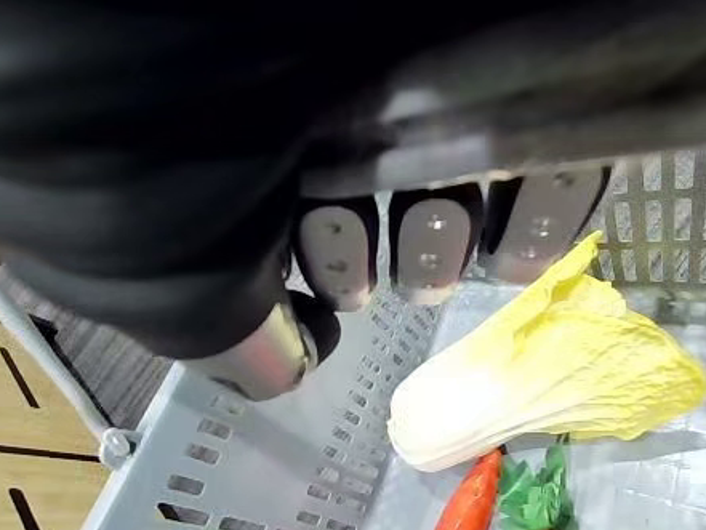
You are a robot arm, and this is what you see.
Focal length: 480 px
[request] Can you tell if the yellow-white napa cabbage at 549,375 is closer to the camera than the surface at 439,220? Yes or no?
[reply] No
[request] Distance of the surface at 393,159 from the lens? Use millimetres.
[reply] It's 70 mm away.
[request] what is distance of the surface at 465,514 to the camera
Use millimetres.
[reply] The surface at 465,514 sits about 276 mm away.
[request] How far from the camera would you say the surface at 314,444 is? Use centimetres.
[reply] Looks like 28.6 cm.
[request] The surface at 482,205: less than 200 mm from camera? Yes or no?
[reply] Yes
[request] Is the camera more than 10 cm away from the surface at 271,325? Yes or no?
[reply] No
